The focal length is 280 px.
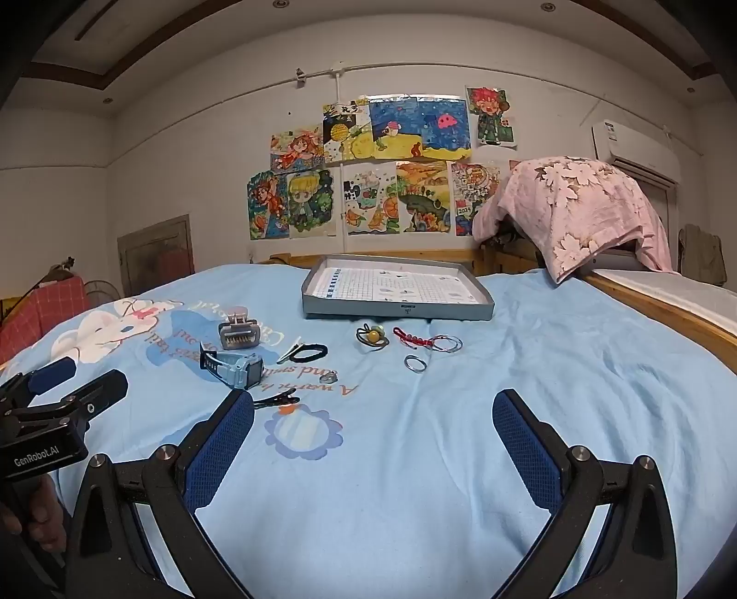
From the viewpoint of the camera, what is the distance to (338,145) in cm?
126.5

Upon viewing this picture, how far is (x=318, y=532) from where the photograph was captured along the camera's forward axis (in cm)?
12.4

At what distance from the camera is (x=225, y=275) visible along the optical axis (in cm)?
60.6

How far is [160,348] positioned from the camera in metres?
0.323

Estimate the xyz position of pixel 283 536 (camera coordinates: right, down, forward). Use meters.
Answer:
(-0.050, 0.129, 0.119)

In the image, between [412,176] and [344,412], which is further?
[412,176]

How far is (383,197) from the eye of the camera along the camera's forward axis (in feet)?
4.334

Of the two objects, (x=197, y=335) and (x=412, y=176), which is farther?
(x=412, y=176)

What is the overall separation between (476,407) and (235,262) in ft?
5.237

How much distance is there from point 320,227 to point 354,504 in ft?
4.563

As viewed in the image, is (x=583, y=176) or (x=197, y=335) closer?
(x=197, y=335)

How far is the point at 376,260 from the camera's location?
0.696 meters

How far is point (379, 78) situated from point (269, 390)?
157.0 centimetres

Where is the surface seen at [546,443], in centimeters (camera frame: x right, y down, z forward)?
(5.2, 3.9, 6.6)

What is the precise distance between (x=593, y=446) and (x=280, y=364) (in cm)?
35.7

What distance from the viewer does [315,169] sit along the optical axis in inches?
51.67

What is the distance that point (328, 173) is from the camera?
131.4 cm

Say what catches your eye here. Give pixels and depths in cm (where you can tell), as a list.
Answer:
- metal hoop [415,363]
- beaded hair tie [372,336]
- small ring [328,378]
- bedsheet [530,369]: 26.9 cm
- blue plastic digital watch [233,367]: 29.2 cm
- black alligator hair clip [280,399]: 26.3 cm
